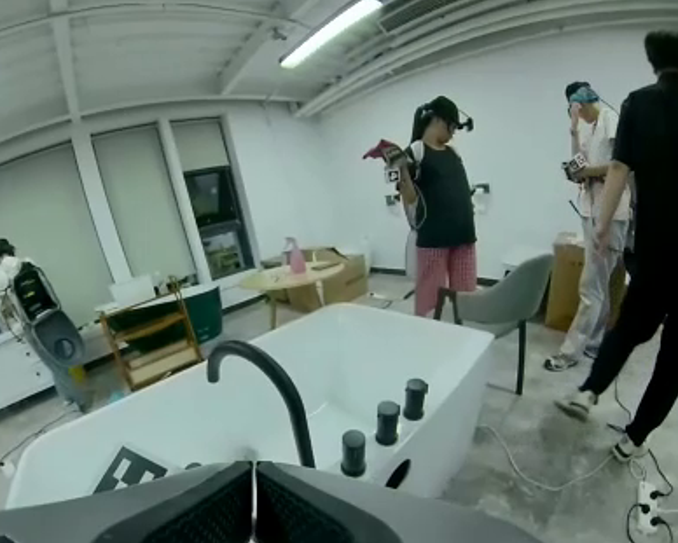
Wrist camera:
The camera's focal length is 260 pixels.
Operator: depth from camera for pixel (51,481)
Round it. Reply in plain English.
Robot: From the viewpoint of this photo, pixel (51,481) is 0.3 meters away.
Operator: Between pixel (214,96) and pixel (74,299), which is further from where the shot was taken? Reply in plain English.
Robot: Of the pair pixel (74,299) and pixel (214,96), the one farther out is pixel (214,96).
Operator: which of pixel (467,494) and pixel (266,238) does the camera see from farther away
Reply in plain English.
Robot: Of pixel (467,494) and pixel (266,238), the more distant from the viewpoint is pixel (266,238).
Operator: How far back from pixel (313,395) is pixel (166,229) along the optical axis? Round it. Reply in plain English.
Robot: Along the optical axis, pixel (166,229) is offset behind pixel (313,395) by 1.5 meters.
